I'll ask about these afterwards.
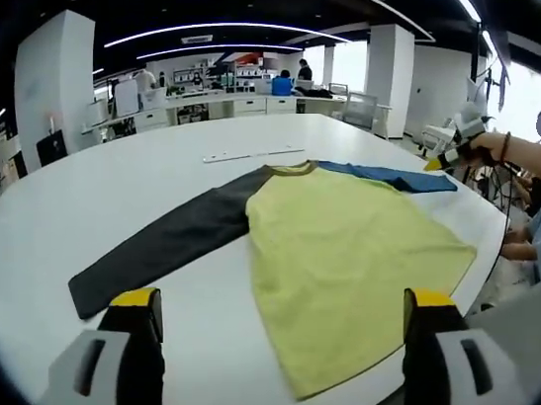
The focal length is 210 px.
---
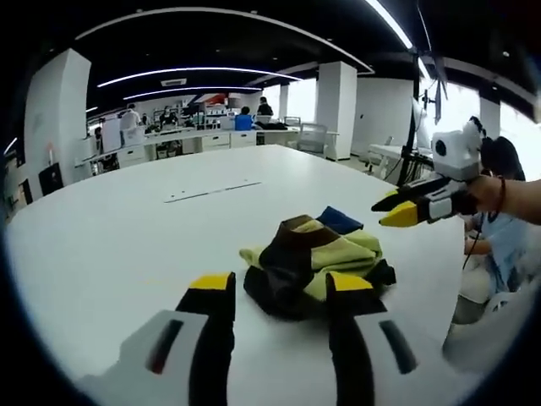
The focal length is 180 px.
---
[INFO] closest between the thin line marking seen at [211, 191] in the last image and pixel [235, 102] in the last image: the thin line marking seen at [211, 191] in the last image
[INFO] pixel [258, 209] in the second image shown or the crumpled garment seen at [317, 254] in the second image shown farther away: pixel [258, 209] in the second image shown
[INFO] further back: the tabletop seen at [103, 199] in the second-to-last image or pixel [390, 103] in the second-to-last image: pixel [390, 103] in the second-to-last image
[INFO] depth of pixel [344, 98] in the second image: 3.60 m
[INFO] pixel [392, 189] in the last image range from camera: 0.55 m
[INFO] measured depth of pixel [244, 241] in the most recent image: 0.29 m
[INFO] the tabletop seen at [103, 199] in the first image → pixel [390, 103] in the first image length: 4.50 m
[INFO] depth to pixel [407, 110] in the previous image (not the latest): 3.56 m
